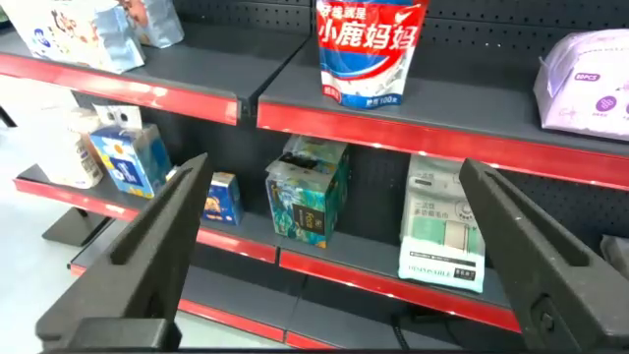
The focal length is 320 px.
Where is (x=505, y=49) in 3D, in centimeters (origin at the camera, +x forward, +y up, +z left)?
(57.9, 24.8, -35.5)

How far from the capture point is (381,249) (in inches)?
28.60

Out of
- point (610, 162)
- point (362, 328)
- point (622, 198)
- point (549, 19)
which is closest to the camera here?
point (610, 162)

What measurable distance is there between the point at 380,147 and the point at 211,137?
0.560 m

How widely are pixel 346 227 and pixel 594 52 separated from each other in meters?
0.538

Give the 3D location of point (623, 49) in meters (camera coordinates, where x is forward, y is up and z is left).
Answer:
(0.347, 0.149, -0.343)

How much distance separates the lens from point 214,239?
74.6 centimetres

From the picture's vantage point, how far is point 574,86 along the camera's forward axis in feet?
1.220

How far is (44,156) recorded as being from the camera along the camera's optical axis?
0.803 m

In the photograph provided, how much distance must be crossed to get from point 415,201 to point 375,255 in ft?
0.485

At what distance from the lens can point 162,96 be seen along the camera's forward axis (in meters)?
0.506

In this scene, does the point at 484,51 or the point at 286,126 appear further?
the point at 484,51

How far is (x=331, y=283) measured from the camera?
39.86 inches

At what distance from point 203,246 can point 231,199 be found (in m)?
0.471

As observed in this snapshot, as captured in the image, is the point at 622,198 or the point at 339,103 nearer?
the point at 339,103

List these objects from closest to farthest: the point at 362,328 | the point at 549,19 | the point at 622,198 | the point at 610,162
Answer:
the point at 610,162 < the point at 549,19 < the point at 622,198 < the point at 362,328

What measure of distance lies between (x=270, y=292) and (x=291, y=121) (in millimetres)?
670

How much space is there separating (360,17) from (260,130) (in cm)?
44.9

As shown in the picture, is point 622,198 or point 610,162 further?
point 622,198

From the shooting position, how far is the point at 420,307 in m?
0.953

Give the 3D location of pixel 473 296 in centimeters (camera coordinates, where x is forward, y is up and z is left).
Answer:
(64.5, -22.6, -32.7)

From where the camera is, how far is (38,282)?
44.59 inches

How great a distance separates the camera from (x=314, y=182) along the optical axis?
623 mm
